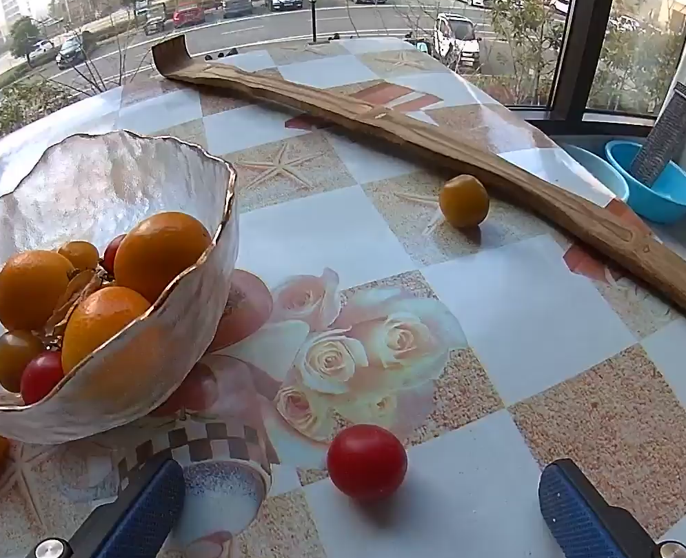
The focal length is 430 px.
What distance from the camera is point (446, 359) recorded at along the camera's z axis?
0.134 m

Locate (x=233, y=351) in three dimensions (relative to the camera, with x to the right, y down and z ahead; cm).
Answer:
(-3.7, 2.4, 13.9)

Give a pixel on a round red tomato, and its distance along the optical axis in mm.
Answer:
[367, 461], 96 mm

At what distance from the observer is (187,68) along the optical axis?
31.9 cm

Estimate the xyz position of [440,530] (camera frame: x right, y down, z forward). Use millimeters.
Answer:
(26, 66, 96)

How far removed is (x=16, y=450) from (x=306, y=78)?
29.7cm

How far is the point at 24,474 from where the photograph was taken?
0.346ft

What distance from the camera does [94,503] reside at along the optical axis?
0.101m

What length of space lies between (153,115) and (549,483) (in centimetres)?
32.9

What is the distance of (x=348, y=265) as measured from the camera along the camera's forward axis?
16.5 centimetres

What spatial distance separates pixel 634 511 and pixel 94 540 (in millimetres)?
144

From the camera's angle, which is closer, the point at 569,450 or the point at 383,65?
the point at 569,450

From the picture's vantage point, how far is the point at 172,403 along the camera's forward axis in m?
0.126

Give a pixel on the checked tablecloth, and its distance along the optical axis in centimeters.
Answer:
(493, 307), 14.8 centimeters

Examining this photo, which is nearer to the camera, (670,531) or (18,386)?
(670,531)

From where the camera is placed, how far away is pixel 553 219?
17.4 cm

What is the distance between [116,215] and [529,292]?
0.180 metres

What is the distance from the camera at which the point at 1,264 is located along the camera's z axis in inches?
5.45

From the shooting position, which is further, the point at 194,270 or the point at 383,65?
the point at 383,65
